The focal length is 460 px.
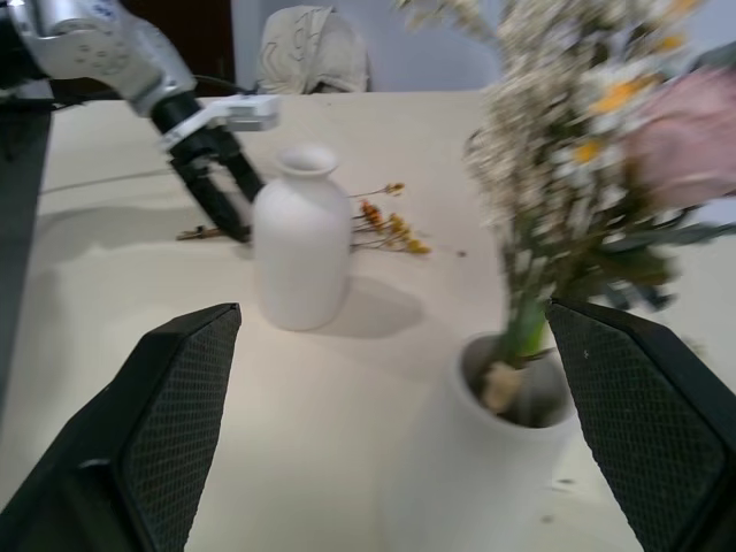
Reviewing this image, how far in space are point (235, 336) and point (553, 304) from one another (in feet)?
0.234

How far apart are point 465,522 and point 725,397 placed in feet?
0.584

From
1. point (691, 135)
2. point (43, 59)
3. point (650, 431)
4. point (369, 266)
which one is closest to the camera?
point (650, 431)

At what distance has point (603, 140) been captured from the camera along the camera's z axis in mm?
146

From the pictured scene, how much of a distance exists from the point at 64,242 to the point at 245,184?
0.181m

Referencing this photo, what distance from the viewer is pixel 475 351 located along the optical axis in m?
0.204

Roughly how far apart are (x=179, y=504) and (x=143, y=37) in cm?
38.9

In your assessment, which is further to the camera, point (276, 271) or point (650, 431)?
point (276, 271)

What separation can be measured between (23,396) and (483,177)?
0.333m

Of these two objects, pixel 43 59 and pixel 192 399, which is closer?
pixel 192 399

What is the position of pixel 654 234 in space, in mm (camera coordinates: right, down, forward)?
(98, -13, 150)

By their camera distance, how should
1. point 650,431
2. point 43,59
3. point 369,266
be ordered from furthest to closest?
point 369,266 → point 43,59 → point 650,431

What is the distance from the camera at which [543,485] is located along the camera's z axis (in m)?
0.192

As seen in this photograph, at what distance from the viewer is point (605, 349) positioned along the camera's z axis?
8.0 cm

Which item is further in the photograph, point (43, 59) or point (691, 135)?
point (43, 59)

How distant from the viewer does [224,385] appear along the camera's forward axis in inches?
3.62

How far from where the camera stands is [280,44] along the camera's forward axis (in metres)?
1.193

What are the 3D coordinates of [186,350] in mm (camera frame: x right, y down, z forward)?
(-28, 12, 72)

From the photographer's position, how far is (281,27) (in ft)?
3.838

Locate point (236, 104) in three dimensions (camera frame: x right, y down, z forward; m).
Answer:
(-0.104, -0.142, 0.379)

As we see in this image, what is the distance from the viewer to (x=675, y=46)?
139mm

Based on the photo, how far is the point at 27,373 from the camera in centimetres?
32.3
